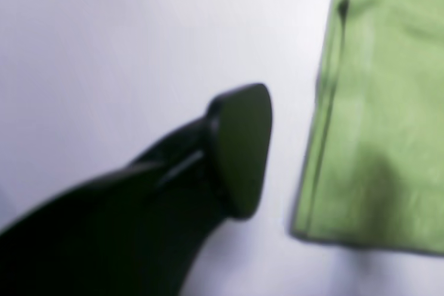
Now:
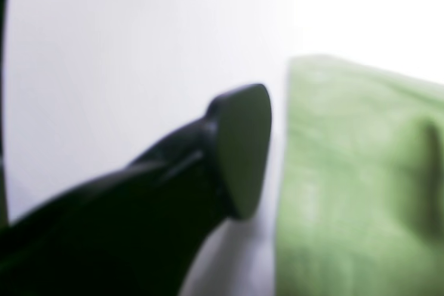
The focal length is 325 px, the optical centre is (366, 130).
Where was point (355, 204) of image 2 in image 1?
[290, 204]
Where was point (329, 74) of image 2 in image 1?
[280, 98]
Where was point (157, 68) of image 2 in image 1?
[131, 76]
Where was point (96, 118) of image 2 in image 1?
[63, 112]
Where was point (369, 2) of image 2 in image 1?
[318, 47]
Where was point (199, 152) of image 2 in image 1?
on the gripper
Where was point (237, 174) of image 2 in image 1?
on the gripper
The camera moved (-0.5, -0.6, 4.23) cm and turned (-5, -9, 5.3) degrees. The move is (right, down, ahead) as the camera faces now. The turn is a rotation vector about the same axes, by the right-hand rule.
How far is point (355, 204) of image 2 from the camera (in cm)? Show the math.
Match in image 1: (290, 204)
Lens distortion: small
With the camera's turn undone = (290, 204) rotated by (5, 9, -5.3) degrees = (349, 177)
Disparity in y = 177 - 204 = -27 px
Pixels from centre = 177 - 130 = 47 px
Depth = (focal length × move down - pixels from centre × move ahead) / disparity = (325 × (-0.6) - 47 × 4.23) / (-27) = (-195 - 198.81) / (-27) = -393.81 / (-27) = 14.6 cm
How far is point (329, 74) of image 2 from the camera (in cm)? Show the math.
Match in image 1: (280, 98)
Lens distortion: small
With the camera's turn undone = (280, 98) rotated by (5, 9, -5.3) degrees = (328, 76)
Disparity in y = 76 - 74 = 2 px, too small to triangulate
Depth ≈ 14.9 cm
